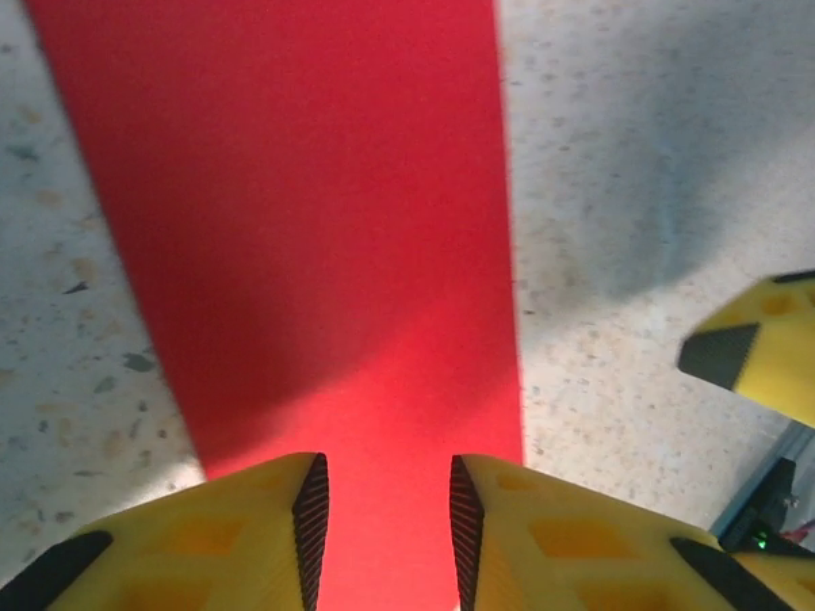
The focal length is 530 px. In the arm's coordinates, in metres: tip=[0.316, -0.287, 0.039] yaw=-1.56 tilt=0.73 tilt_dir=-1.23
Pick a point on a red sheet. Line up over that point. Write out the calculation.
Red sheet: pixel (287, 122)
Going straight down, the gripper lands at: (306, 419)
Gap right in the image ≈ -0.002 m
Gap up in the image ≈ 0.061 m
Image right, in the arm's axes = (cos(yaw), sin(yaw)) = (cos(-1.56), sin(-1.56)) = (0.011, -1.000)
Image up, in the arm's axes = (-sin(yaw), cos(yaw)) = (1.000, 0.011)
Move = gap right × image right + gap up × image up = -0.002 × (0.011, -1.000) + 0.061 × (1.000, 0.011) = (0.061, 0.003) m
Goal = tip + move = (0.316, -0.287) + (0.061, 0.003) = (0.377, -0.284) m
Length of the move = √(0.061² + 0.003²) = 0.061 m
Lined up to begin with (within 0.02 m)? 0.061 ≥ 0.02, so no
